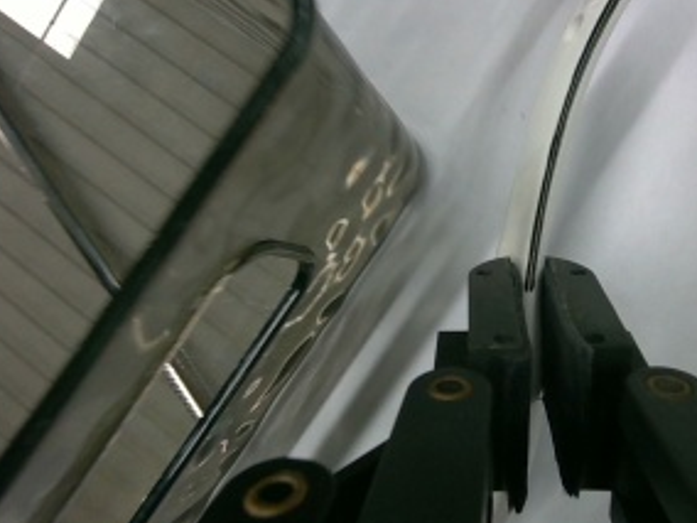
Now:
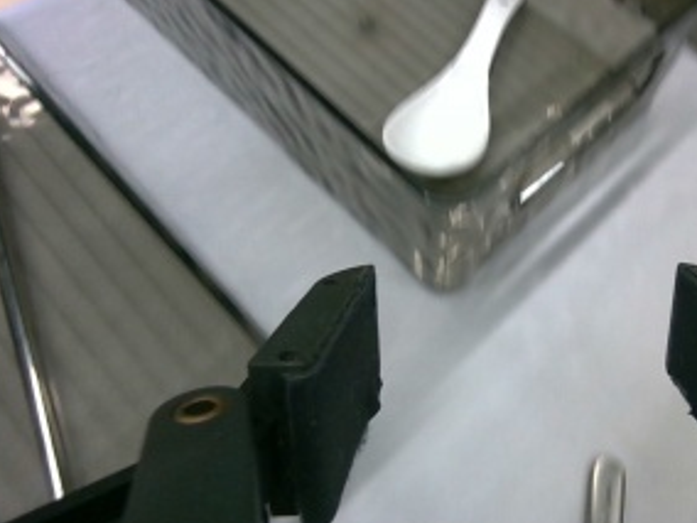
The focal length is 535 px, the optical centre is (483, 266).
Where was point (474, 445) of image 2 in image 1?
[644, 157]
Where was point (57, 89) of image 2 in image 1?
out of view
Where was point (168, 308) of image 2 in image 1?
[181, 81]
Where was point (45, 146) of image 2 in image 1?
out of view
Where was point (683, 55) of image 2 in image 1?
out of view
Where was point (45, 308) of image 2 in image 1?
[42, 121]
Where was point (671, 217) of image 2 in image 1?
out of view
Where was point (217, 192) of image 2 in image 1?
out of view
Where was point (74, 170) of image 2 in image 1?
out of view
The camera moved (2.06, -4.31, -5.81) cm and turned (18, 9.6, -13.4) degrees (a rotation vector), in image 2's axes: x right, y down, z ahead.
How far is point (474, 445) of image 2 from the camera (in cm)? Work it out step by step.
Match in image 1: (644, 157)
Lens distortion: small
Corrected for the turn = (644, 157) rotated by (-18, -9.6, 13.4) degrees = (550, 355)
Shift in y = 355 - 445 = -90 px
Pixels from centre = 355 - 266 = 89 px
Depth = (focal length · move down - pixels from centre · move ahead) / shift = (535 · (-4.31) - 89 · (-5.81)) / (-90) = (-2305.85 - (-517.09)) / (-90) = -1788.76 / (-90) = 19.9 cm
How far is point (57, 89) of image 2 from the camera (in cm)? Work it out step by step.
Match in image 1: out of view, so can't triangulate
Depth ≈ 23.8 cm
